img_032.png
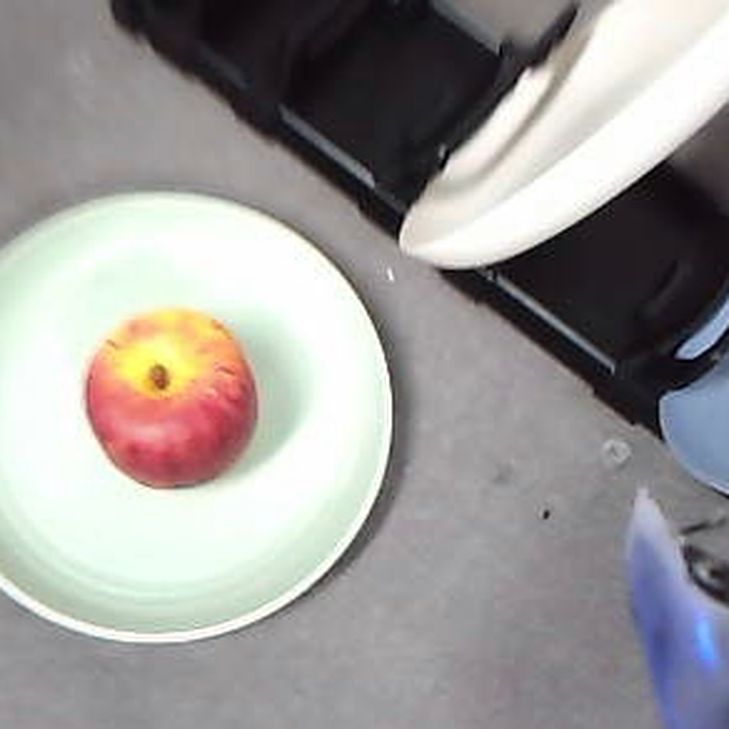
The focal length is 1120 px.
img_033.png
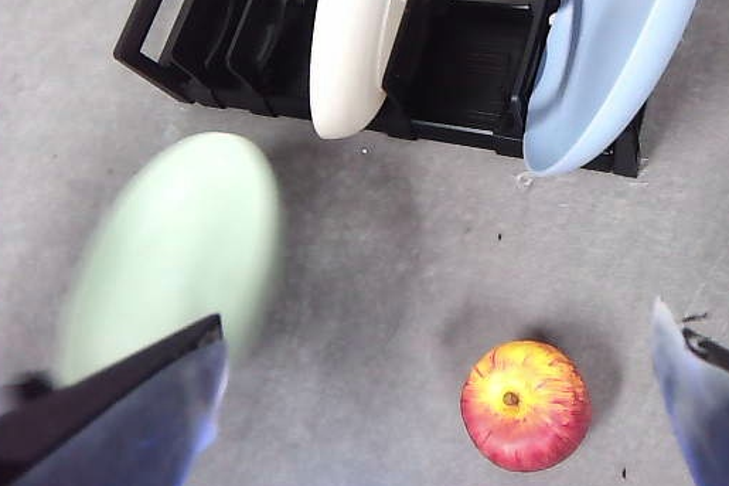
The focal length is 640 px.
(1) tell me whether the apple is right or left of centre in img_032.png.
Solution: left
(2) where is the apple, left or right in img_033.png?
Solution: right
